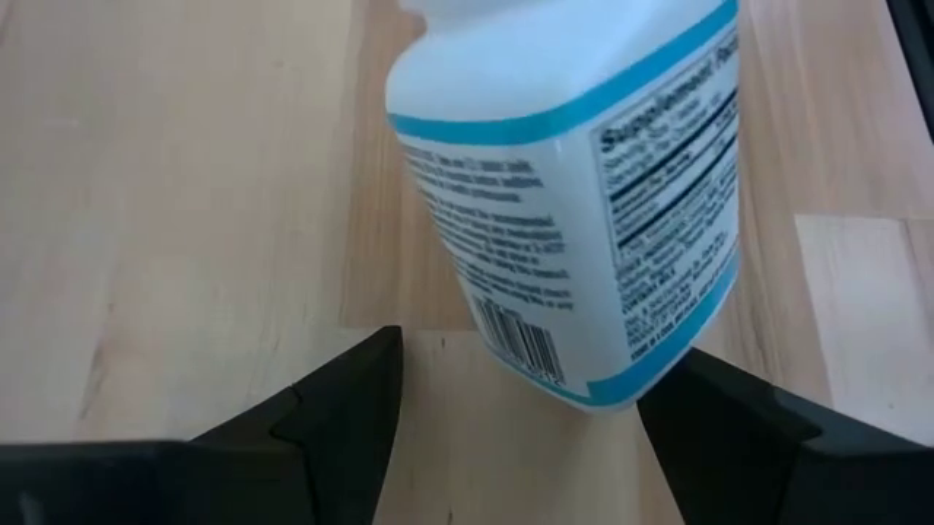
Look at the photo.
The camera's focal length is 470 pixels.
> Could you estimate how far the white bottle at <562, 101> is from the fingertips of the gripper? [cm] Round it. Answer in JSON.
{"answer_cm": 7}
